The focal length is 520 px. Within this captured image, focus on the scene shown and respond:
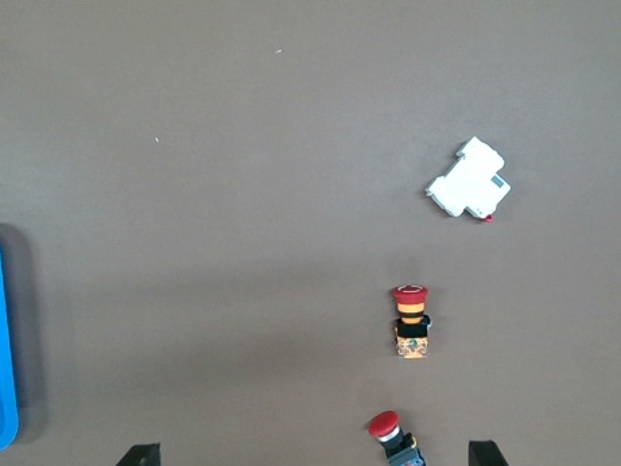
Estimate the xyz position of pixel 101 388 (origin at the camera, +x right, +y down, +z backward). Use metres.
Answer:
(-0.247, 0.185, -0.625)

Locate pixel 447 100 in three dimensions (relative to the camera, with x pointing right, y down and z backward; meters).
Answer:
(0.151, -0.145, -0.571)

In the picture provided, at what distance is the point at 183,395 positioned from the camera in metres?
0.617

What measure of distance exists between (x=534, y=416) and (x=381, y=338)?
0.666 ft

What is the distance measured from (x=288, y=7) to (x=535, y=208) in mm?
349

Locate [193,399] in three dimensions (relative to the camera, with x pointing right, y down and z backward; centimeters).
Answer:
(-13.8, 19.7, -61.6)

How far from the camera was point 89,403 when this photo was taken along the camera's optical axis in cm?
62.8

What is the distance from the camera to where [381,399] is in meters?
0.597

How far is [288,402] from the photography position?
1.990 ft

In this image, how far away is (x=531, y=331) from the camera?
1.891 ft

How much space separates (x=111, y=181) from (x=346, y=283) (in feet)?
0.954

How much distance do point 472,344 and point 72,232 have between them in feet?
1.565

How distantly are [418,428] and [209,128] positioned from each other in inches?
16.56

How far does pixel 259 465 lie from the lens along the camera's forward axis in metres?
0.614

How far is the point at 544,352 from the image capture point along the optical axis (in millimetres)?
576

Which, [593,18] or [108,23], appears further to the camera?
[108,23]

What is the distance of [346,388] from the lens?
0.600m

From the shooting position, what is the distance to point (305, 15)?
579mm

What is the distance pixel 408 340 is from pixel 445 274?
8.6 centimetres

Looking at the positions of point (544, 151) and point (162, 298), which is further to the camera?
point (162, 298)
